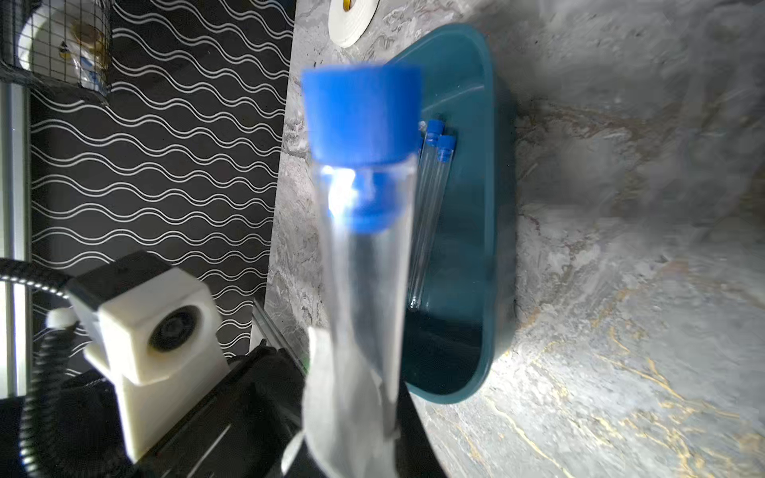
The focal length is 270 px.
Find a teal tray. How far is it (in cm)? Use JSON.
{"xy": [458, 332], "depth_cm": 23.9}
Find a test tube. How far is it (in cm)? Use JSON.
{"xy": [436, 178], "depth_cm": 25.9}
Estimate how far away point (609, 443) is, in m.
0.159
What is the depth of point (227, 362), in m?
0.148
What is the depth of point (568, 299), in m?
0.177
